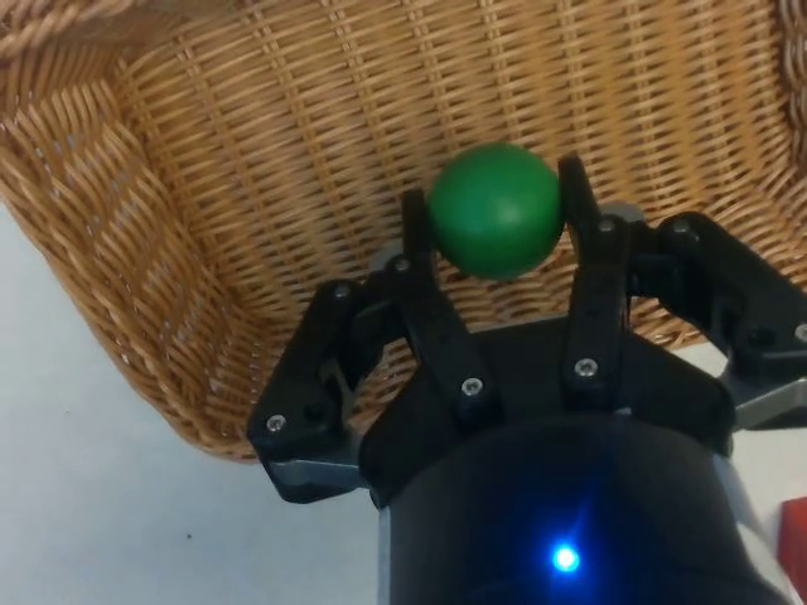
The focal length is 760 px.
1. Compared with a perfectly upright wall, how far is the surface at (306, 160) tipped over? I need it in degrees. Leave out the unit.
89
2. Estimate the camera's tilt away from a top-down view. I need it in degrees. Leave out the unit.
31
